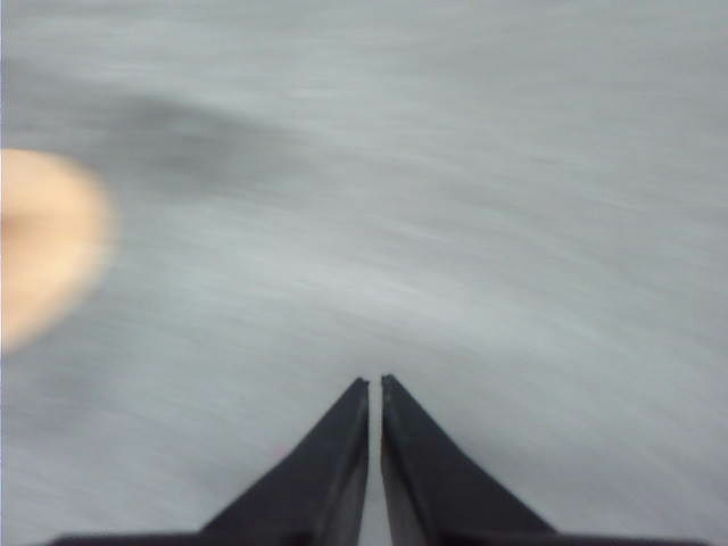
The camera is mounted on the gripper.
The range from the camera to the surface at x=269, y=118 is 37 centimeters.
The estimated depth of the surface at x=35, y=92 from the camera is 37 centimeters.
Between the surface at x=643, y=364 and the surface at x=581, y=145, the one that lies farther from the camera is the surface at x=581, y=145.
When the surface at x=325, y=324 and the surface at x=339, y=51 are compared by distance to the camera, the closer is the surface at x=325, y=324.
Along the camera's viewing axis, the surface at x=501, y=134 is 37 centimeters out.
